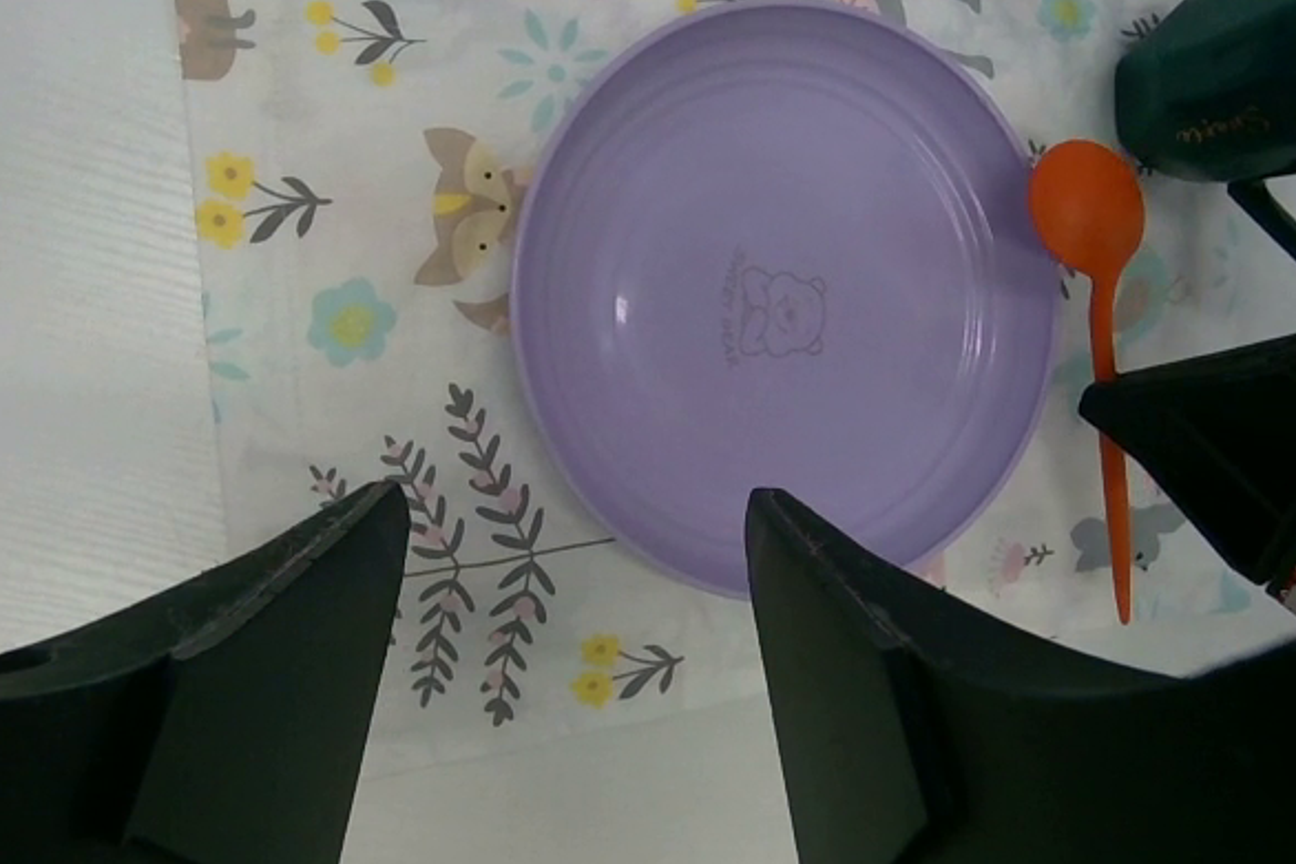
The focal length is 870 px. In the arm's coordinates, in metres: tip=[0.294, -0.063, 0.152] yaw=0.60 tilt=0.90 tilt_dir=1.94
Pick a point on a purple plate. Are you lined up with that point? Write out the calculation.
Purple plate: at (786, 281)
Spot straight below the gripper: (469, 451)
Error right in the picture ≈ 0.109 m
Error up in the picture ≈ 0.059 m
Picture right, in the arm's axes = (cos(yaw), sin(yaw)) = (cos(0.60), sin(0.60)) = (0.825, 0.565)
Picture up, in the arm's axes = (-sin(yaw), cos(yaw)) = (-0.565, 0.825)
Move = error right · picture right + error up · picture up = 0.109 · (0.825, 0.565) + 0.059 · (-0.565, 0.825) = (0.057, 0.110) m
Goal = tip + move = (0.294, -0.063) + (0.057, 0.110) = (0.351, 0.047) m
Length of the move = √(0.057² + 0.110²) = 0.124 m
Lined up (within 0.02 m)? 0.124 ≥ 0.02, so no
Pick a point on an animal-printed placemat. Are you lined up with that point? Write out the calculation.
Animal-printed placemat: at (379, 87)
Spot straight below the gripper: (469, 451)
Error right in the picture ≈ -0.029 m
Error up in the picture ≈ 0.113 m
Picture right, in the arm's axes = (cos(yaw), sin(yaw)) = (cos(0.60), sin(0.60)) = (0.825, 0.565)
Picture up, in the arm's axes = (-sin(yaw), cos(yaw)) = (-0.565, 0.825)
Move = error right · picture right + error up · picture up = -0.029 · (0.825, 0.565) + 0.113 · (-0.565, 0.825) = (-0.088, 0.077) m
Goal = tip + move = (0.294, -0.063) + (-0.088, 0.077) = (0.206, 0.014) m
Length of the move = √((-0.088)² + 0.077²) = 0.117 m
Lined up (within 0.02 m)? 0.117 ≥ 0.02, so no
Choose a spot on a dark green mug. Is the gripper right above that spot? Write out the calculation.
Dark green mug: at (1219, 91)
Spot straight below the gripper: (469, 451)
Error right in the picture ≈ 0.243 m
Error up in the picture ≈ 0.123 m
Picture right, in the arm's axes = (cos(yaw), sin(yaw)) = (cos(0.60), sin(0.60)) = (0.825, 0.565)
Picture up, in the arm's axes = (-sin(yaw), cos(yaw)) = (-0.565, 0.825)
Move = error right · picture right + error up · picture up = 0.243 · (0.825, 0.565) + 0.123 · (-0.565, 0.825) = (0.131, 0.239) m
Goal = tip + move = (0.294, -0.063) + (0.131, 0.239) = (0.425, 0.176) m
Length of the move = √(0.131² + 0.239²) = 0.273 m
Lined up (within 0.02 m)? 0.273 ≥ 0.02, so no
